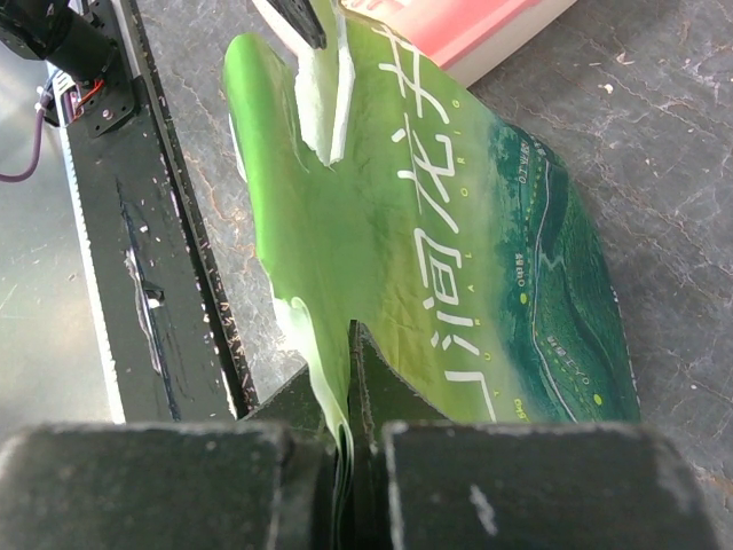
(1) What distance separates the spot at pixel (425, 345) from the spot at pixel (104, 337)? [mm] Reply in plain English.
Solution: distance from the spot at pixel (425, 345) to the spot at pixel (104, 337) is roughly 424 millimetres
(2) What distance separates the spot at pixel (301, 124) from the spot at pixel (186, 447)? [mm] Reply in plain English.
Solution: distance from the spot at pixel (301, 124) to the spot at pixel (186, 447) is roughly 147 millimetres
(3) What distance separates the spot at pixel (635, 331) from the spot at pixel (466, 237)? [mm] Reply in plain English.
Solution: distance from the spot at pixel (635, 331) to the spot at pixel (466, 237) is roughly 184 millimetres
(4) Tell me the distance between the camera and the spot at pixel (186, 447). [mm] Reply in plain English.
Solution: The distance from the camera to the spot at pixel (186, 447) comes out to 33 millimetres.
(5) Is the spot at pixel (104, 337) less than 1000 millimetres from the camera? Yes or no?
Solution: yes
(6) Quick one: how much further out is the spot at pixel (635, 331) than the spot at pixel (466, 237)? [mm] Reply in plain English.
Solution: Behind the spot at pixel (466, 237), at a greater camera distance, sits the spot at pixel (635, 331), by 116 millimetres.
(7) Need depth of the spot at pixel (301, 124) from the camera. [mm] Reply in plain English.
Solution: The camera sees the spot at pixel (301, 124) at a depth of 165 millimetres.
